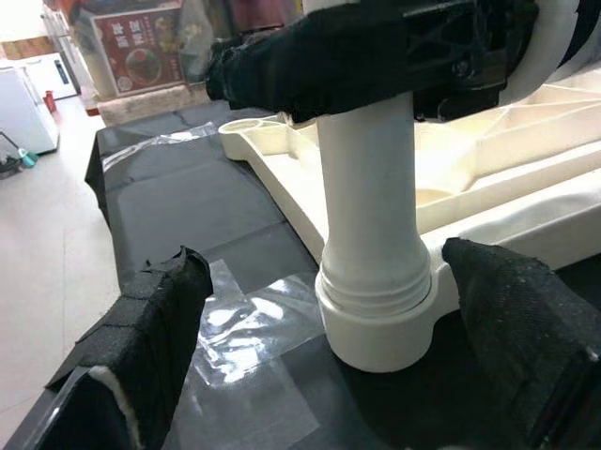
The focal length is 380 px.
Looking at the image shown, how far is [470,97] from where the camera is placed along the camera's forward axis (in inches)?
4.73

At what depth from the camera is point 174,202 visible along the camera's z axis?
1.232 ft

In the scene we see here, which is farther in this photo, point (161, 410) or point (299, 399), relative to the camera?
point (299, 399)

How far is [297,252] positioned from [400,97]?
0.169m

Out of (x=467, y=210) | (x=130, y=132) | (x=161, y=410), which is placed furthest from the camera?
(x=130, y=132)

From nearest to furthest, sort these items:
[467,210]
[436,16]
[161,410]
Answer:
[161,410]
[436,16]
[467,210]

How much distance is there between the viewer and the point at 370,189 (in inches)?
5.25

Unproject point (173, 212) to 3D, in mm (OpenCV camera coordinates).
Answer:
(-121, -13, 356)

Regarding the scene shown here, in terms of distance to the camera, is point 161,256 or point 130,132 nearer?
point 161,256

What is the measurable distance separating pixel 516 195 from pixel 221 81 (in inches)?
7.40

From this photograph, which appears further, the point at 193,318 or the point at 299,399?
the point at 299,399

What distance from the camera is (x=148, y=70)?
99.1cm

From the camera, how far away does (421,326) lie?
0.158m

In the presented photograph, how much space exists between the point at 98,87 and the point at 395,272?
1.075 meters

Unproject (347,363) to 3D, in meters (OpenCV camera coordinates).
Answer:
(0.021, 0.064, 0.178)

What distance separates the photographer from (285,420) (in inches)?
6.46

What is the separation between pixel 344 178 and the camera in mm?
134

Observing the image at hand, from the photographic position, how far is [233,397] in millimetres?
177

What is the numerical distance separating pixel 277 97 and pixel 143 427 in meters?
0.075

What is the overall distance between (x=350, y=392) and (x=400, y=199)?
9.1cm

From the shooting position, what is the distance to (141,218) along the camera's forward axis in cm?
35.5

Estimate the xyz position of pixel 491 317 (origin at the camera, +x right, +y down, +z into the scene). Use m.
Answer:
(0.039, 0.019, 0.080)
